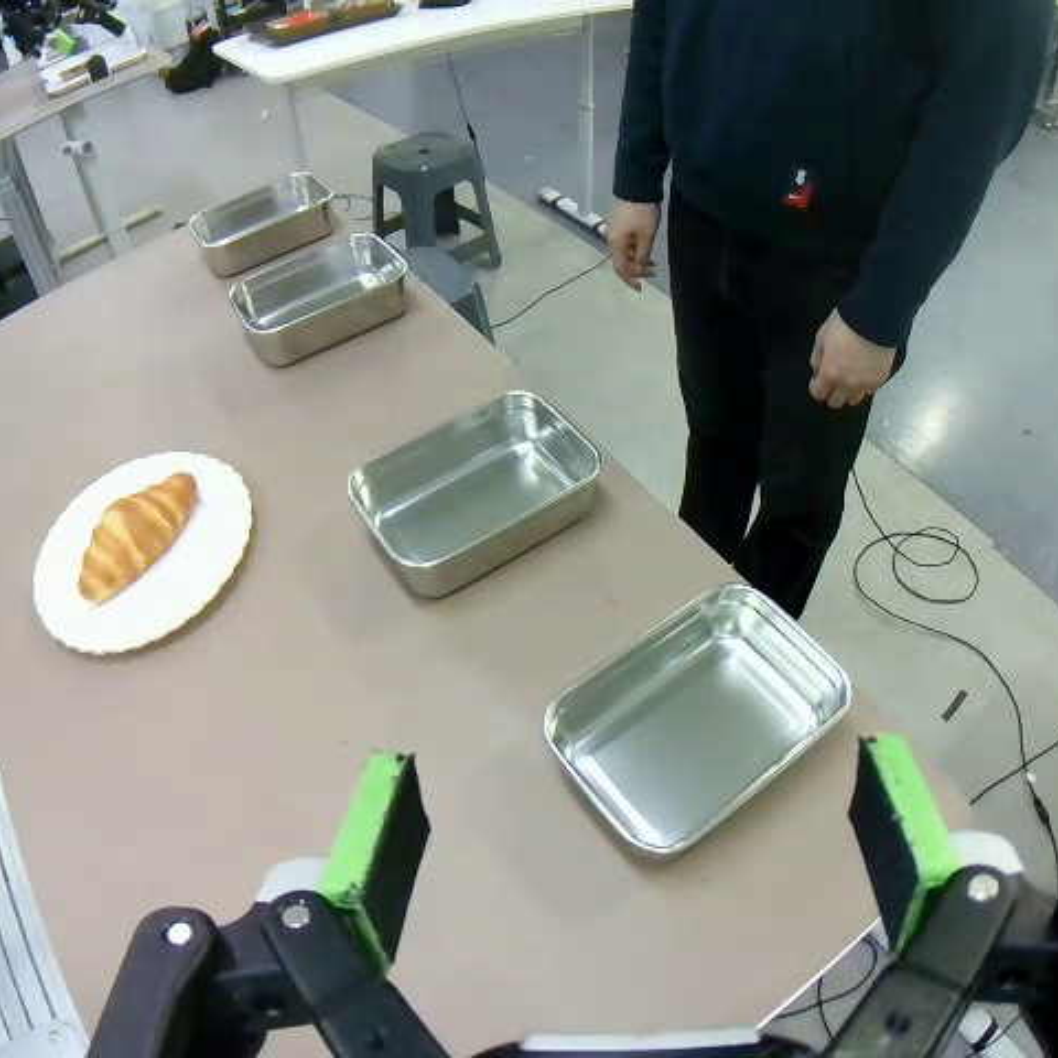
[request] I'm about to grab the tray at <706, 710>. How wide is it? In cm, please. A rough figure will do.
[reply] My estimate is 13 centimeters.
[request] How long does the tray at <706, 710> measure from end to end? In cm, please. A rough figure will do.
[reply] It's about 18 centimeters long.
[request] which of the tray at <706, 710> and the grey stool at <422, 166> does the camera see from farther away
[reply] My answer is the grey stool.
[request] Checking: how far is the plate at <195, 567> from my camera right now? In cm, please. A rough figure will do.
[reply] 61 centimeters, roughly.
